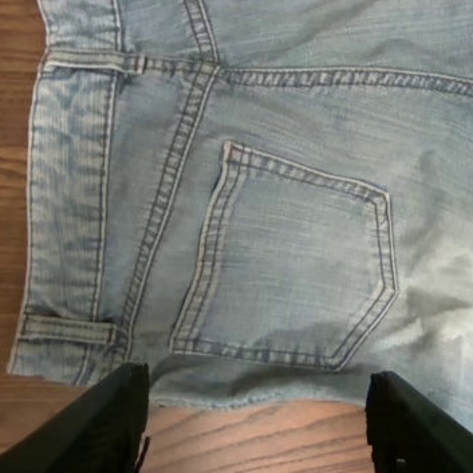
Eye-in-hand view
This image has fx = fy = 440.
(1) How far apart are the fingertips and the stitched back pocket seen at (291, 296) in inches?
Solution: Roughly 7.2 in.
